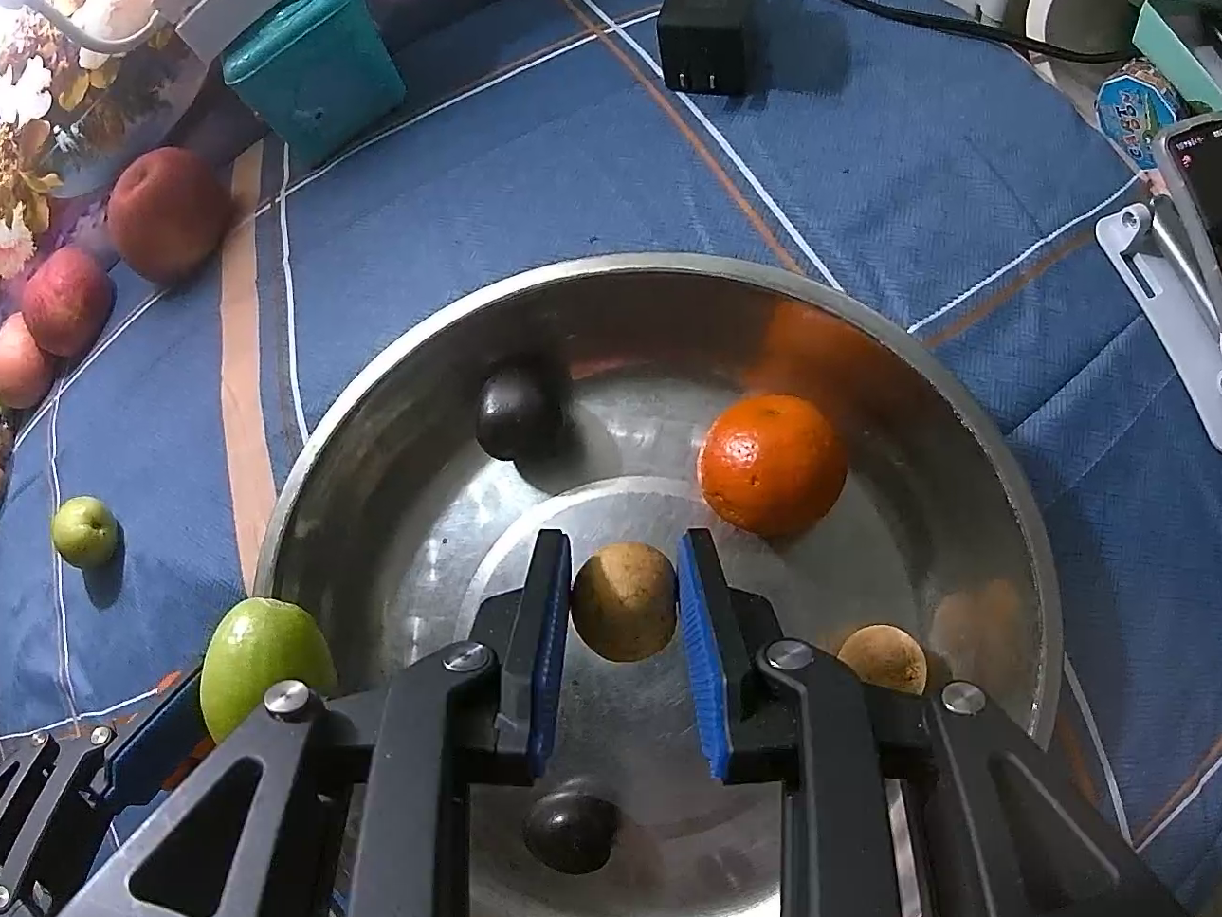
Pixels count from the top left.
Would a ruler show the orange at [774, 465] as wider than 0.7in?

yes

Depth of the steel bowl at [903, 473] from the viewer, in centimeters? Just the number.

15.1

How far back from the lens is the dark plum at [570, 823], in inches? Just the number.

5.0

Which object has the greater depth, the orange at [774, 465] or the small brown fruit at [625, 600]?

orange

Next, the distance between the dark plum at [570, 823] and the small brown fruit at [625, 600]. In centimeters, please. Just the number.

7.7

